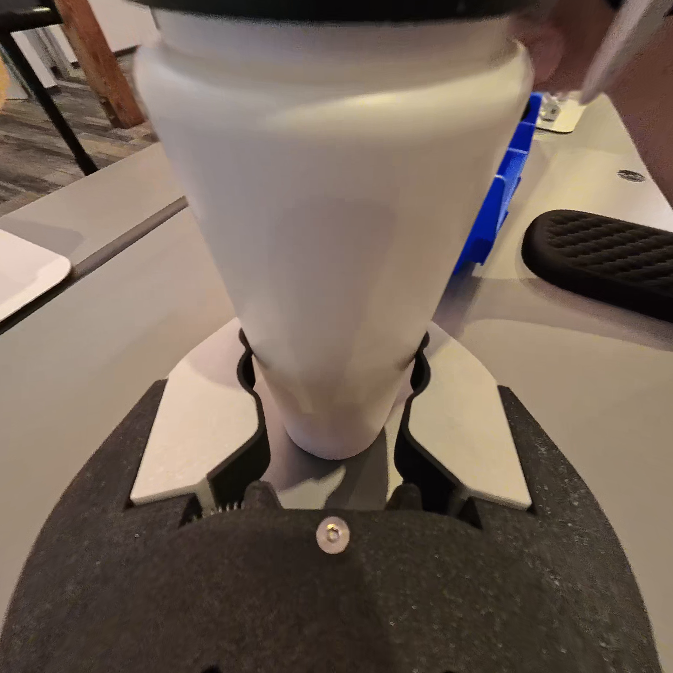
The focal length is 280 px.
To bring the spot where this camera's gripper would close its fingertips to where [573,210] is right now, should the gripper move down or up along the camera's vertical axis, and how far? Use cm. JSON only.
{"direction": "up", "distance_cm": 13.7}

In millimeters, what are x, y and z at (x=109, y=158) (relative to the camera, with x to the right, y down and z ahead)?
(-1564, -1226, 1949)

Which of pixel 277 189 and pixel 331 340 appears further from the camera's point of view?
pixel 331 340

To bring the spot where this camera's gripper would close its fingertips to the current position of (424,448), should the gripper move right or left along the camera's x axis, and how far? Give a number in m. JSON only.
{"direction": "right", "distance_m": 0.022}

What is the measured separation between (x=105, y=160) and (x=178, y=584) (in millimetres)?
2757

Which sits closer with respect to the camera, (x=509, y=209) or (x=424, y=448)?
(x=424, y=448)

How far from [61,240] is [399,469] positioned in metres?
0.42

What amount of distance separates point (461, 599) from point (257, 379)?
19.0 cm

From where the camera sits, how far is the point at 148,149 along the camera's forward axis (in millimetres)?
442

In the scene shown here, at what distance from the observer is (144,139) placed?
213.9 cm

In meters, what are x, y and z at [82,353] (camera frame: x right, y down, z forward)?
(-0.203, 0.013, 0.226)

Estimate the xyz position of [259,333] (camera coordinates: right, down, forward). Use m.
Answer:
(-0.023, -0.001, 0.085)

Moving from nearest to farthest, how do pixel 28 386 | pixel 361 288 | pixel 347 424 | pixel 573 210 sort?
pixel 361 288 → pixel 347 424 → pixel 28 386 → pixel 573 210

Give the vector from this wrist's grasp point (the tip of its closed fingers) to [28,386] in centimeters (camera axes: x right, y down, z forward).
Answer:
(-22.6, 4.4, 6.4)

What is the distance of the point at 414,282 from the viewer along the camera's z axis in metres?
0.07

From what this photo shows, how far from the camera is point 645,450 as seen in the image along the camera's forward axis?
188 millimetres

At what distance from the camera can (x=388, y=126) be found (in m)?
0.04

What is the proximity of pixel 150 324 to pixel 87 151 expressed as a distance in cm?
275.3

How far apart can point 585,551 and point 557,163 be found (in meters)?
0.57

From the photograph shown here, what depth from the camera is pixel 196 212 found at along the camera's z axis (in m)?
0.06

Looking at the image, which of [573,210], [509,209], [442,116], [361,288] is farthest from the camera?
[509,209]

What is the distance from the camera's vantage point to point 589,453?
18.6cm

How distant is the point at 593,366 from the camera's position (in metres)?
0.23

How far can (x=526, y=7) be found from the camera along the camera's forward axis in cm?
4.0

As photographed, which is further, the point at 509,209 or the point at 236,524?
the point at 509,209

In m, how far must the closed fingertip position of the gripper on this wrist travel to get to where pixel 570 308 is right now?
0.25

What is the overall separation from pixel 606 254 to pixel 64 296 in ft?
1.70
